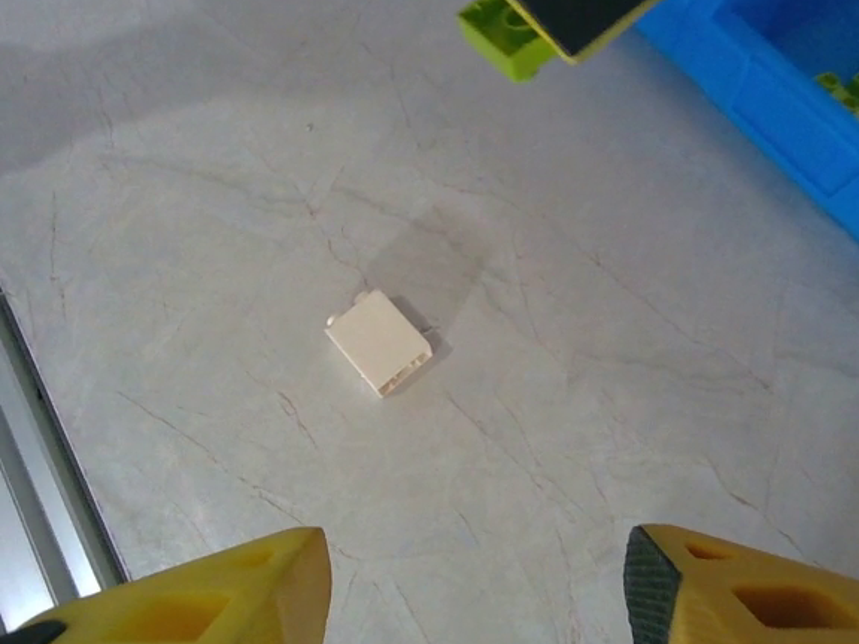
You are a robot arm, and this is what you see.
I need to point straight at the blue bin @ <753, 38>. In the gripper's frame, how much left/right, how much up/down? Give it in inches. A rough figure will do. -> The in-plane displacement from the gripper axis to the blue bin @ <753, 38> amounts to 5 inches to the right and 3 inches up.
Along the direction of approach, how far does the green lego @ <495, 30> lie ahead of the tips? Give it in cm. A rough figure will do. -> It's 13 centimetres.
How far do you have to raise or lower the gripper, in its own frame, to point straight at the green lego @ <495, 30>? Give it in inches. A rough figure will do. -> In the end effector's frame, the vertical correction needed to align with the green lego @ <495, 30> is 3 inches up.
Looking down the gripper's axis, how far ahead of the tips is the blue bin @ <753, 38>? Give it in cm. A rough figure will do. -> About 23 centimetres, forward only.
